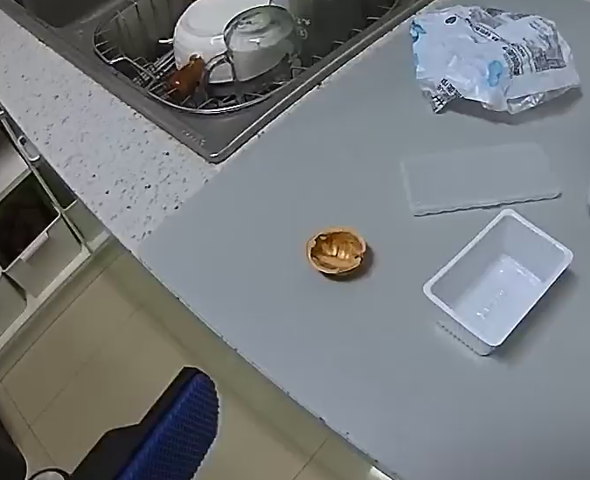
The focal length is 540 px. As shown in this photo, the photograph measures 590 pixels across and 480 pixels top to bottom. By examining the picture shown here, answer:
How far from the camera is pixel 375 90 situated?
441mm

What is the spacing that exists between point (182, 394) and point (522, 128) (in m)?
0.371

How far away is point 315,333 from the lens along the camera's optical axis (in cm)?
32.4

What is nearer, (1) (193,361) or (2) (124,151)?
(2) (124,151)

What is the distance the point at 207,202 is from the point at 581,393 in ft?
0.941

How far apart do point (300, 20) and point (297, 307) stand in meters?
0.346

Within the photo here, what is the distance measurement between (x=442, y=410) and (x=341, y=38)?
425 millimetres

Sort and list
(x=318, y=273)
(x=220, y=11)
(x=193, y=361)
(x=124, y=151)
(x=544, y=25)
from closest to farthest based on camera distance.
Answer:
1. (x=318, y=273)
2. (x=544, y=25)
3. (x=124, y=151)
4. (x=220, y=11)
5. (x=193, y=361)

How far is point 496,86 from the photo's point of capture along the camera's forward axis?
369 mm

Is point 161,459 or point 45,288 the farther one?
point 45,288

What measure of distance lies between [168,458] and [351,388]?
217mm

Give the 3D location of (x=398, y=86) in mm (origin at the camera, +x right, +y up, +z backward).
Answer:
(85, 132, -441)

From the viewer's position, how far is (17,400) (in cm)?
126.4

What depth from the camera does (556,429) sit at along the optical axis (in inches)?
10.20

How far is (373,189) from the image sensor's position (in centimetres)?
37.9

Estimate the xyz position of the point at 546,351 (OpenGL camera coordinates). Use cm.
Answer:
(14.5, -6.7, -28.7)

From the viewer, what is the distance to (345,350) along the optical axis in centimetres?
31.3

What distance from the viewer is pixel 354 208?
0.372 metres

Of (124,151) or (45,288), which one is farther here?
(45,288)

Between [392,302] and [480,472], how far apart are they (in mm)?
116

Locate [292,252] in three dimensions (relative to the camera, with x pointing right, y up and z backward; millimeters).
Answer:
(-2, -8, -360)

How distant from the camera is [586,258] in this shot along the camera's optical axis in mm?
316

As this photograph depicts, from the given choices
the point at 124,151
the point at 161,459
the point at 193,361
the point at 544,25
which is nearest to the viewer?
the point at 161,459
